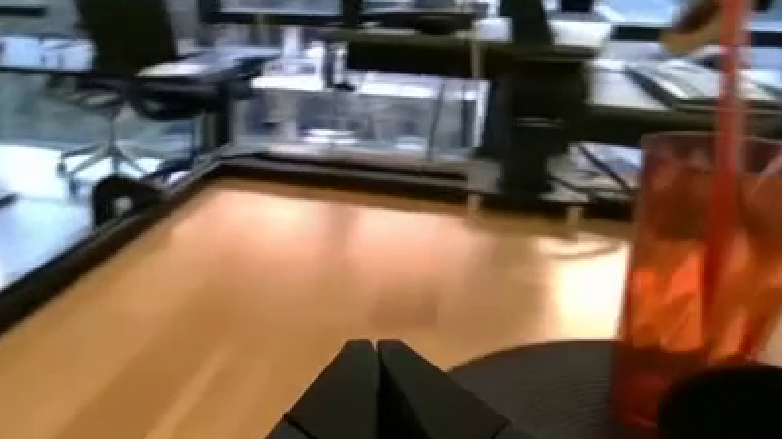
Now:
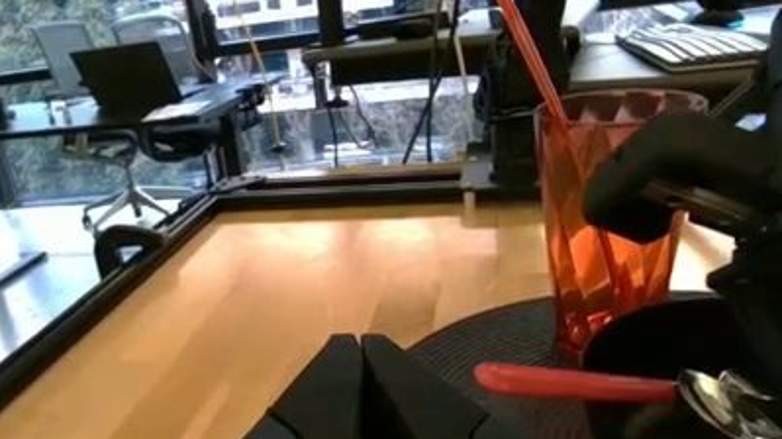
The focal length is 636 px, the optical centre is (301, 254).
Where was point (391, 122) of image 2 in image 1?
[375, 116]
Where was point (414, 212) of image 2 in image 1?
[417, 207]
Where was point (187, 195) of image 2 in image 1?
[167, 156]
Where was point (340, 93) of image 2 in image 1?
[348, 77]
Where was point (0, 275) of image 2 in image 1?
out of view
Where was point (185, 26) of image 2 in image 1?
out of view
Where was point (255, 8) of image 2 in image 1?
out of view
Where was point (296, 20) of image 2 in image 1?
out of view
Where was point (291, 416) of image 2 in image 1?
on the gripper
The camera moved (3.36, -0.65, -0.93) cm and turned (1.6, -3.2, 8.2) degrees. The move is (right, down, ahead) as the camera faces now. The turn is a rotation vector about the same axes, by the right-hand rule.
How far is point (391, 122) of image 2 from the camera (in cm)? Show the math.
Match in image 1: (375, 116)
Lens distortion: small
With the camera's turn undone = (375, 116) rotated by (-1.6, 3.2, -8.2) degrees = (391, 122)
Disparity in x = 391 - 391 = 0 px, too small to triangulate
Depth by eye ≈ 326.3 cm
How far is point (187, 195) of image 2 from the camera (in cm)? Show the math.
Match in image 1: (167, 156)
Lens distortion: small
With the camera's turn undone = (167, 156) rotated by (-1.6, 3.2, -8.2) degrees = (193, 192)
Disparity in x = 193 - 187 = 6 px, too small to triangulate
Depth by eye ≈ 343.7 cm
